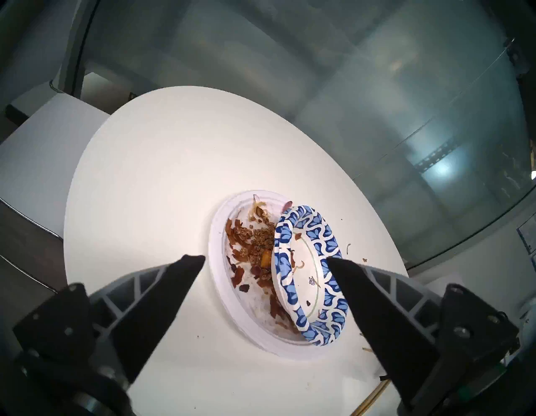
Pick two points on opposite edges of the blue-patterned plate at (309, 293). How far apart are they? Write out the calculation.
Physical span ≈ 16.5 cm
Opposite edges: (300, 205), (316, 344)
Span in the image = sqrt((316 - 300)^2 + (344 - 205)^2) = 140 px
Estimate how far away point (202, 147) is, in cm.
35.8
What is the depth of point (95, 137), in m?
0.233
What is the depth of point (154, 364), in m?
0.151
